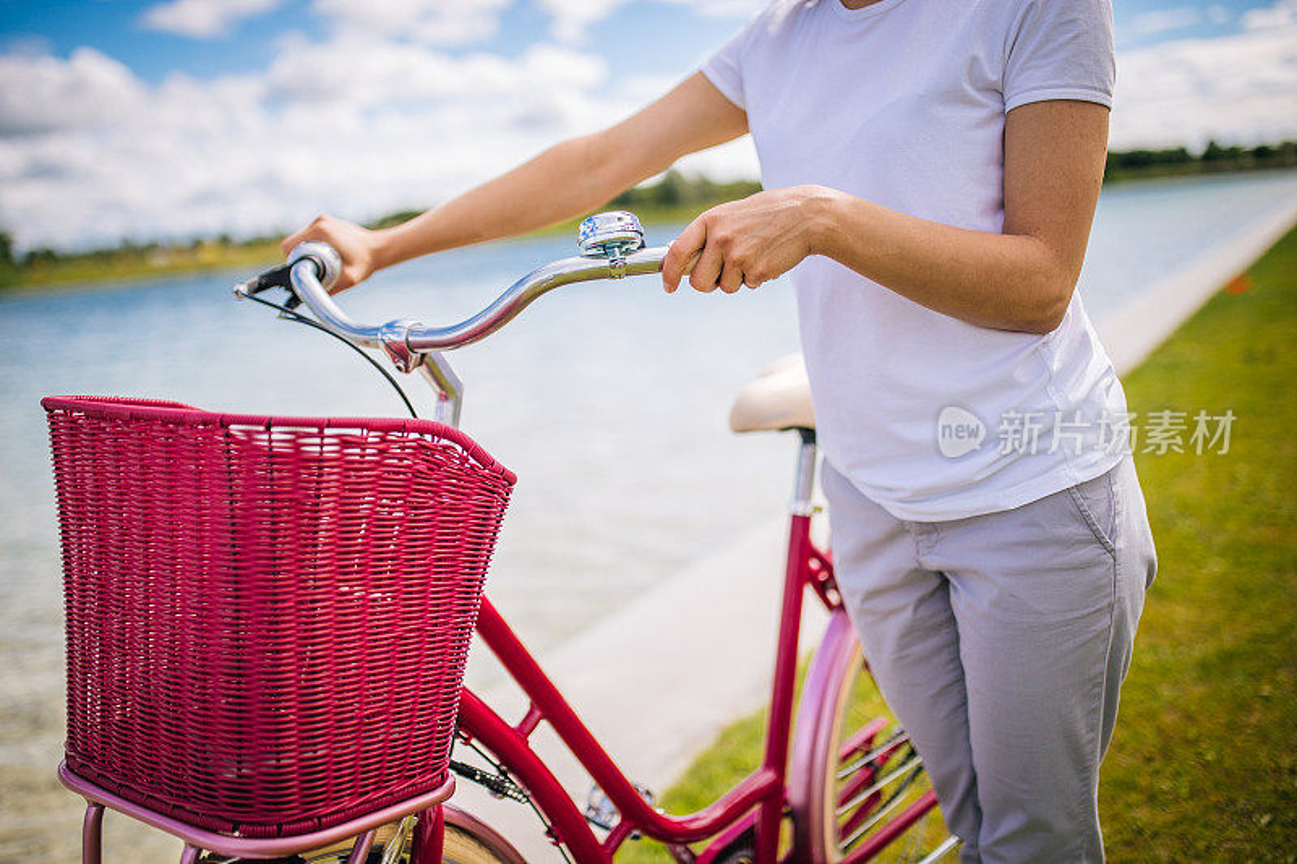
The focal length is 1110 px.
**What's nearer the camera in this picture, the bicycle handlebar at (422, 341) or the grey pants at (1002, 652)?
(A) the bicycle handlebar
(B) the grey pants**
(A) the bicycle handlebar

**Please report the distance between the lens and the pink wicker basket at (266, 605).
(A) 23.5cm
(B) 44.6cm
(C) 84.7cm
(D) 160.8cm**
(C) 84.7cm

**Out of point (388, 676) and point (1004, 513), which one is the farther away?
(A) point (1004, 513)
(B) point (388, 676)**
(A) point (1004, 513)

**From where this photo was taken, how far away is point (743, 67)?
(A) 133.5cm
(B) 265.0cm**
(A) 133.5cm

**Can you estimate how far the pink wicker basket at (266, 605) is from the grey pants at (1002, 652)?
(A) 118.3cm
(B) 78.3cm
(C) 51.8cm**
(B) 78.3cm

